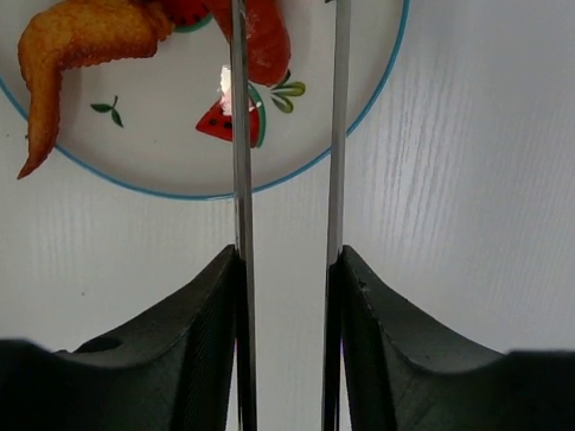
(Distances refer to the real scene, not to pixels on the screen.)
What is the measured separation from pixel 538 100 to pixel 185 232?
20.6cm

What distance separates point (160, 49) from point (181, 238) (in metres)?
0.10

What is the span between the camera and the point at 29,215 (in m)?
0.27

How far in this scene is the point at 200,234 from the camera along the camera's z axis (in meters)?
0.27

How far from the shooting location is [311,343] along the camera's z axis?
292 millimetres

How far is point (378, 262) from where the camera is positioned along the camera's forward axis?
0.27m

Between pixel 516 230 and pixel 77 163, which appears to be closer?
pixel 77 163

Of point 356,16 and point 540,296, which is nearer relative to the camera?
point 356,16

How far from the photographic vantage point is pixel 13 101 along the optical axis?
224 mm

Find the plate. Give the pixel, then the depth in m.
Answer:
(158, 145), 0.244 m

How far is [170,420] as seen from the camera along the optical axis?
0.07 m

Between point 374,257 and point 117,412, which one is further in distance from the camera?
point 374,257

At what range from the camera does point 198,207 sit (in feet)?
0.86

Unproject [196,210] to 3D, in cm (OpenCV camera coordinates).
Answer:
(-5.1, -0.3, 26.3)

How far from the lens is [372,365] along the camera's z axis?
0.09m

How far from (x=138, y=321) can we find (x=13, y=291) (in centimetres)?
23.7

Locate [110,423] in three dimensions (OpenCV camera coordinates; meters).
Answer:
(-0.020, 0.023, 0.053)

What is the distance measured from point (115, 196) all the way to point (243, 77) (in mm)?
99
